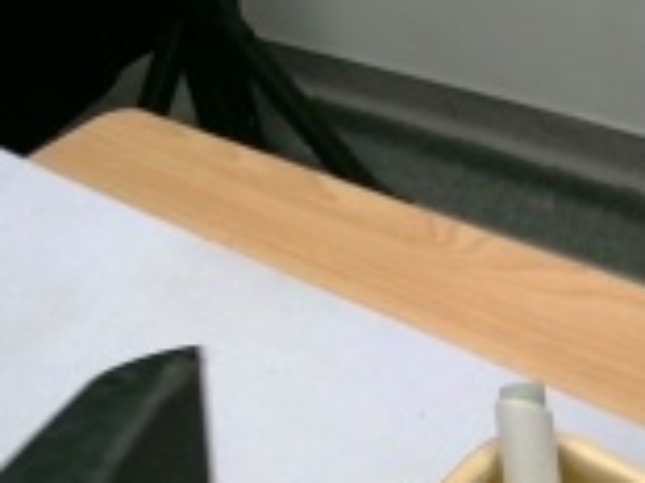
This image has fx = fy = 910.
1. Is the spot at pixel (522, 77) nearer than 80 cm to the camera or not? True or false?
false
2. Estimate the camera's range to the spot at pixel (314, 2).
183 cm
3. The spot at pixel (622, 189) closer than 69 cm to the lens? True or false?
false
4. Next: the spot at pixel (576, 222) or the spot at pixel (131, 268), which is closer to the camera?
the spot at pixel (131, 268)
